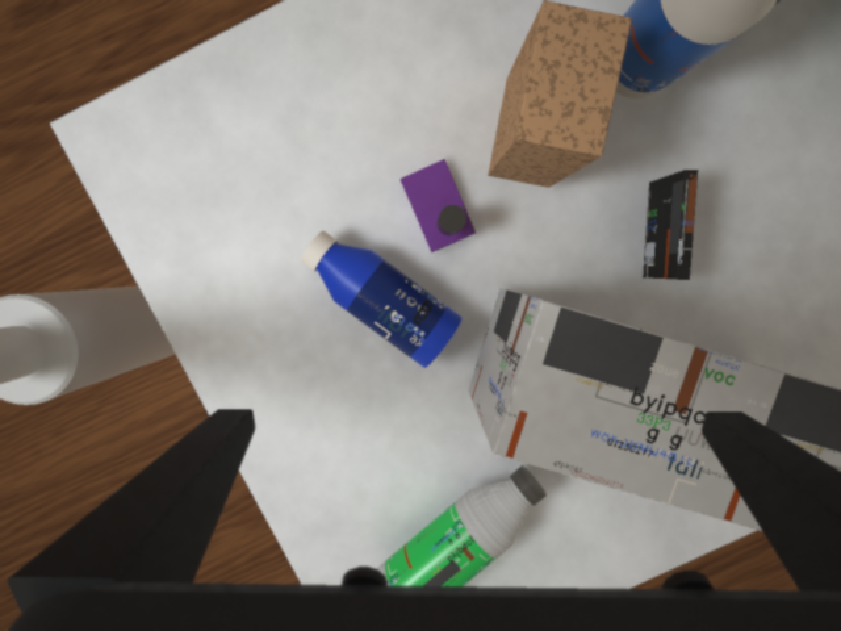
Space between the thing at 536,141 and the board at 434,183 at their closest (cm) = 2.8
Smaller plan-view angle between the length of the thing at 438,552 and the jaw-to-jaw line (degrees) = 42
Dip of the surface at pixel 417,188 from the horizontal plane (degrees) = 0
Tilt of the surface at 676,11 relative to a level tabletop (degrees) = 90
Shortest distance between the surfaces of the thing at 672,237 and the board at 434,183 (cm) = 14.1
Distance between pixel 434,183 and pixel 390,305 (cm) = 10.8
